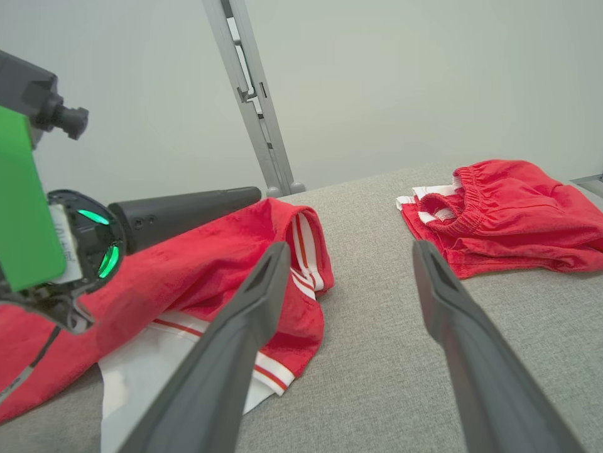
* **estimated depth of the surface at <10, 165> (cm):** 12.0
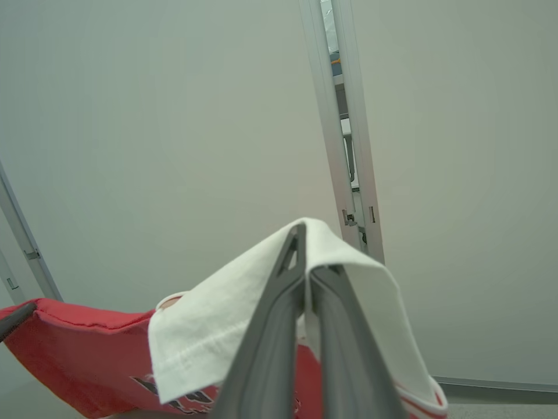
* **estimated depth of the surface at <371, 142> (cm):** 53.2
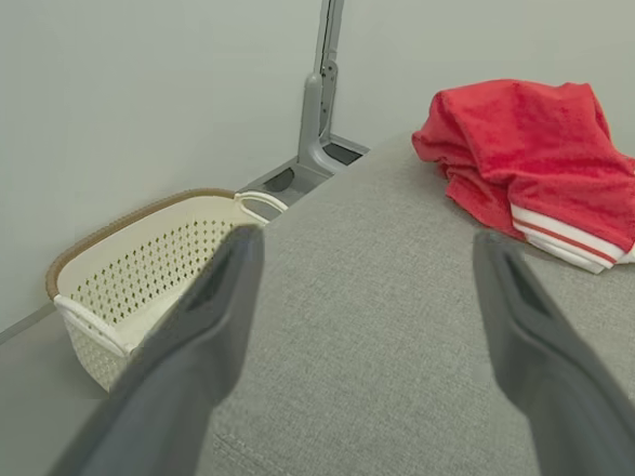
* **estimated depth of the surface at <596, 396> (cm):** 6.7
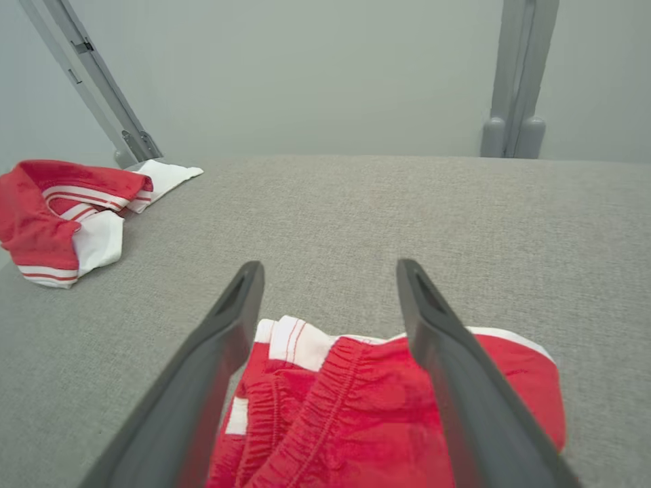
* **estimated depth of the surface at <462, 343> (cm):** 7.7
